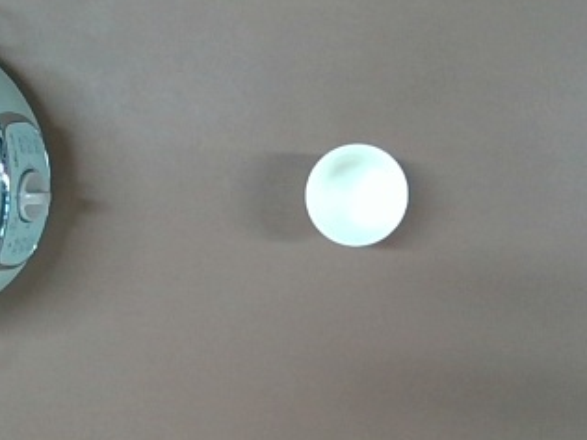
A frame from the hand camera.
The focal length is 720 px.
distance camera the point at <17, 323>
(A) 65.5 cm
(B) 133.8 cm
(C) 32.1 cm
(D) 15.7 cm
(A)
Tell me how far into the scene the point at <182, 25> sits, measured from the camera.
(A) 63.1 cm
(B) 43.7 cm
(A)
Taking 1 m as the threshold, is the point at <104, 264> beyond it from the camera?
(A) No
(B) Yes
(A)
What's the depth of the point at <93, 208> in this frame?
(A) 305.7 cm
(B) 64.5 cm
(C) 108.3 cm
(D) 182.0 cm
(B)
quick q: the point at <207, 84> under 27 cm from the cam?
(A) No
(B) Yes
(A)
